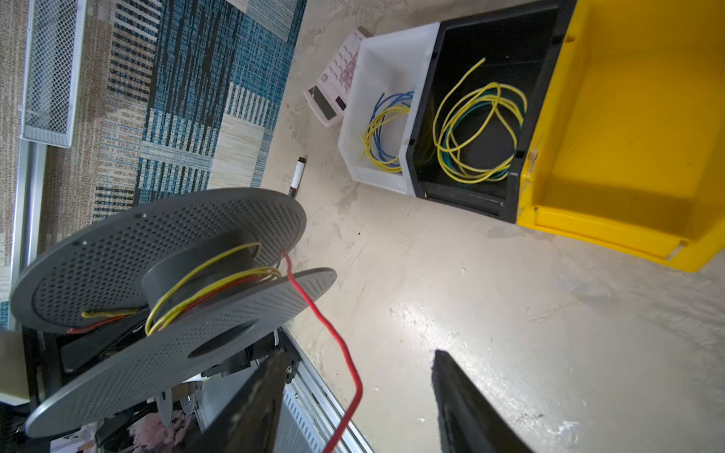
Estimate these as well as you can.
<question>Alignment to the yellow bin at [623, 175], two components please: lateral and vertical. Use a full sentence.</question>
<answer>For the TCP to aim directly at the yellow bin at [623, 175], the required in-plane correction is 10 in right and 1 in up.</answer>
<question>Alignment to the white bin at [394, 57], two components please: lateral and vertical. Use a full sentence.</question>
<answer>For the TCP to aim directly at the white bin at [394, 57], the required in-plane correction is 2 in right and 5 in up.</answer>
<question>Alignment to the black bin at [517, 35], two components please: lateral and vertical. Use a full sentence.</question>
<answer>For the TCP to aim directly at the black bin at [517, 35], the required in-plane correction is 6 in right and 5 in up.</answer>
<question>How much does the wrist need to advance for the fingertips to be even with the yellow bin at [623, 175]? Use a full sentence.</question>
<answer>Measured along the approach axis, the fingertips are short of the yellow bin at [623, 175] by 6 in.</answer>
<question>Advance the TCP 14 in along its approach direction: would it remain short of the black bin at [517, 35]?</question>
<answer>No</answer>
